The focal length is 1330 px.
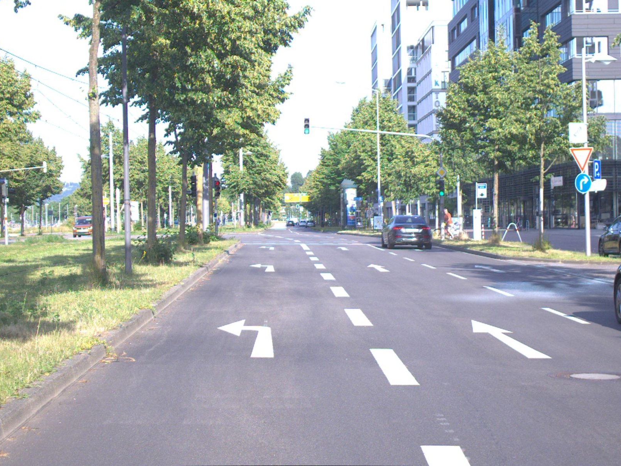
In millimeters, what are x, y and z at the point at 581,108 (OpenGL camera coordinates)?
(8880, 4065, -43692)

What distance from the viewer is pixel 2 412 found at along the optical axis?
9.05 metres

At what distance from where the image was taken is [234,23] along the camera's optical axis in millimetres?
23251

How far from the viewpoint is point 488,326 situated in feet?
58.8

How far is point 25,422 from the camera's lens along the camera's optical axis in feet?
29.6

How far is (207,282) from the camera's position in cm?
2788

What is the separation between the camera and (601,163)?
1570 inches

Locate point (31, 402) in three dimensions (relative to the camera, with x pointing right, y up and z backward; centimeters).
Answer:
(-202, -122, -958)

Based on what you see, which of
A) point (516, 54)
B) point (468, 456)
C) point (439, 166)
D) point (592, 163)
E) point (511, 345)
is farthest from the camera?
point (439, 166)

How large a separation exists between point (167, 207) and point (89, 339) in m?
20.4

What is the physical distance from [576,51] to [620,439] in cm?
3687

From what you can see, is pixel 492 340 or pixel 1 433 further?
pixel 492 340

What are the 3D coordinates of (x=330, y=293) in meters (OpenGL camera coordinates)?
(0.38, -1.12, -24.69)

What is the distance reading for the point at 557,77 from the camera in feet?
142

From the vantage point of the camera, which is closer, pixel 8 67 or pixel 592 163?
pixel 592 163

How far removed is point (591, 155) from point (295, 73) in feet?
57.0

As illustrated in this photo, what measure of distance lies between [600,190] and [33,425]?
32910 millimetres

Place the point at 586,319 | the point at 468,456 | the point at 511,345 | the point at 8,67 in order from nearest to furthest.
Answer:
the point at 468,456, the point at 511,345, the point at 586,319, the point at 8,67

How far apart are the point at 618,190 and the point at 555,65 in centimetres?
603

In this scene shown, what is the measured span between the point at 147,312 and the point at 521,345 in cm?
508

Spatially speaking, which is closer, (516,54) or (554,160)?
(554,160)

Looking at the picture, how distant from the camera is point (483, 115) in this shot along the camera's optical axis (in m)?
53.5

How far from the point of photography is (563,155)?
147ft
